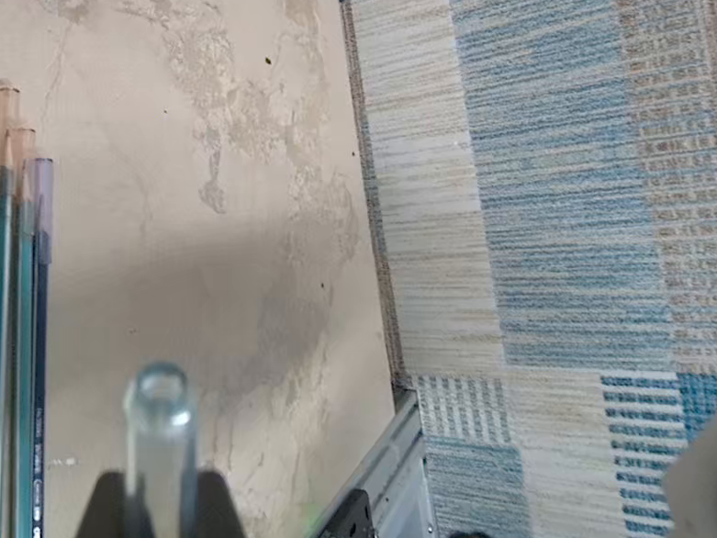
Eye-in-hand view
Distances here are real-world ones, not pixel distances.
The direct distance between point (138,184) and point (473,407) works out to 53 cm.
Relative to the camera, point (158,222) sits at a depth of 34 cm.
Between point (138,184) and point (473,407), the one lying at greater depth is point (473,407).
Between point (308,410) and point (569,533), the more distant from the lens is point (569,533).
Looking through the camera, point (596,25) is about 67 cm away.
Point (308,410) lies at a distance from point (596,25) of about 45 cm.
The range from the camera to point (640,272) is 70 cm.
